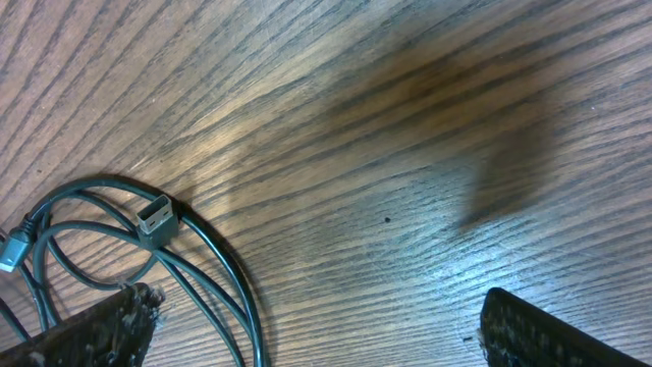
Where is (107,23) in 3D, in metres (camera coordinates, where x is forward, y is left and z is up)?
(0.118, 0.078, 0.057)

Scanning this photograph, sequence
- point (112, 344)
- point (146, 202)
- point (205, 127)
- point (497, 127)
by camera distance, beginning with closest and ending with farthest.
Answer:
point (112, 344)
point (497, 127)
point (205, 127)
point (146, 202)

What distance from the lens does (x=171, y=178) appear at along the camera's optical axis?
0.455 ft

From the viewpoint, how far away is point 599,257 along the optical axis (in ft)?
0.348

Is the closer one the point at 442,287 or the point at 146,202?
the point at 442,287

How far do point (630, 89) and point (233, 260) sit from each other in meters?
0.148

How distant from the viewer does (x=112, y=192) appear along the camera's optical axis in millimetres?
150

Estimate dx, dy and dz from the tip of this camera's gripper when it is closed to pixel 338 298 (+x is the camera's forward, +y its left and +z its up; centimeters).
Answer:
(4.7, -0.7, -1.5)

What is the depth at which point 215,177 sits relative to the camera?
0.436ft

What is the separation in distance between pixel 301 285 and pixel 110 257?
0.341 feet

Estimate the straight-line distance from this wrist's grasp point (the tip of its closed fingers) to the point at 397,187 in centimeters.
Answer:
4.7

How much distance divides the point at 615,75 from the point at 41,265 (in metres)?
0.266

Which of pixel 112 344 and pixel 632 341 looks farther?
pixel 632 341

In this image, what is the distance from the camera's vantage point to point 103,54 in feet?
0.405

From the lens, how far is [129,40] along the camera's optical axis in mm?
118

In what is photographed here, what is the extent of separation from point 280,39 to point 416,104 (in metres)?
0.047

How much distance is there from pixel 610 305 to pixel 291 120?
0.414ft

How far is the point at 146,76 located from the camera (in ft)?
0.402

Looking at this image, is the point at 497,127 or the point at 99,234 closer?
the point at 497,127

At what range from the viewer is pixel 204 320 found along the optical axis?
17.1 centimetres

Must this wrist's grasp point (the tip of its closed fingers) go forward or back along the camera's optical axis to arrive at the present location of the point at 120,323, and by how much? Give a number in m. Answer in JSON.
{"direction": "back", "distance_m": 0.017}

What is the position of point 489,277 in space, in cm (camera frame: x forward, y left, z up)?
(11.9, -6.1, -3.5)

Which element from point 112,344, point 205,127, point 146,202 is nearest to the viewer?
point 112,344

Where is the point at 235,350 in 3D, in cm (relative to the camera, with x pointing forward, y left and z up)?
(17.1, 4.5, -8.7)

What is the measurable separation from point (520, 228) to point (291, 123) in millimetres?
85

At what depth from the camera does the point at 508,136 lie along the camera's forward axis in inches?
3.90

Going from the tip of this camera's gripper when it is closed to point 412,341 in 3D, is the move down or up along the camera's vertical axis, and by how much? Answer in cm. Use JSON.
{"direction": "down", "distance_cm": 3.3}
